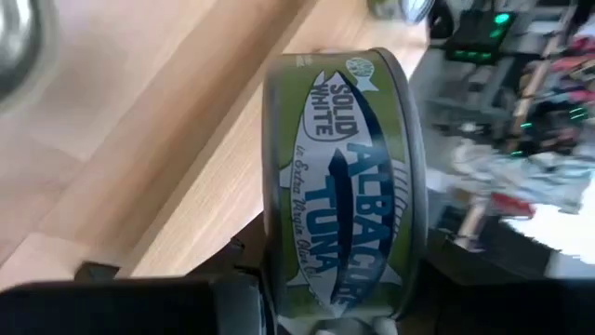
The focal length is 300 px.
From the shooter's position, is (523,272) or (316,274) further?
(523,272)

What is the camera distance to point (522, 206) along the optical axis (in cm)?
370.8

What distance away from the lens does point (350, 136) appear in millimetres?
65

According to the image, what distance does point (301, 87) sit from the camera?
0.070m

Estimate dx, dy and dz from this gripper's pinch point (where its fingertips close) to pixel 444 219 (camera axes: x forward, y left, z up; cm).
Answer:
(253.9, -130.0, -44.9)

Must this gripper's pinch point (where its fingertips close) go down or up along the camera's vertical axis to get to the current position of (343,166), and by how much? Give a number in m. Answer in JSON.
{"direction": "up", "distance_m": 0.019}

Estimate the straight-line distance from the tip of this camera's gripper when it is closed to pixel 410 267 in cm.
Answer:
4.3

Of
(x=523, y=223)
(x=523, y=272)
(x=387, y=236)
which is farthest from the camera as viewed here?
(x=523, y=223)

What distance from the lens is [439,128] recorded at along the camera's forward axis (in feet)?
11.462

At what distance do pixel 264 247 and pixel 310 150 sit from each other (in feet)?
0.086

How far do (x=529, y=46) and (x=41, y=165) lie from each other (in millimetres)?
3855

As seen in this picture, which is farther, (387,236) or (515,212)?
(515,212)

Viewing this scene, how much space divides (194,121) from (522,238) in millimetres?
3421

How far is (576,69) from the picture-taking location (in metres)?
2.686

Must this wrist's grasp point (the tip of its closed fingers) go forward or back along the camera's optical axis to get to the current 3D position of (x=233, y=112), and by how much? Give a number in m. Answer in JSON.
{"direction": "forward", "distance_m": 0.098}

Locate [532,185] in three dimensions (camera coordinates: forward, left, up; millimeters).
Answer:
(3623, -2864, -237)

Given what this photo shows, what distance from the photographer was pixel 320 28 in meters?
0.231

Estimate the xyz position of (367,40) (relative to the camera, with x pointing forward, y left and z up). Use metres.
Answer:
(0.284, -0.068, 0.119)

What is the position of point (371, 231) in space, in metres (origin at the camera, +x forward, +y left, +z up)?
(0.066, -0.016, -0.014)

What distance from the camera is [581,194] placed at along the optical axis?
11.018 ft

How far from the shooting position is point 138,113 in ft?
0.639

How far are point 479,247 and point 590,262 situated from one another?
1.635 metres

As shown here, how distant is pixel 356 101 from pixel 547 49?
375.9cm

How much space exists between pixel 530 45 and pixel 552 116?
29.43 inches

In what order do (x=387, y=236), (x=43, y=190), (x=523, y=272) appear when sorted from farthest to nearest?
1. (x=523, y=272)
2. (x=43, y=190)
3. (x=387, y=236)

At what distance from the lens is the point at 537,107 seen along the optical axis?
8.937 feet
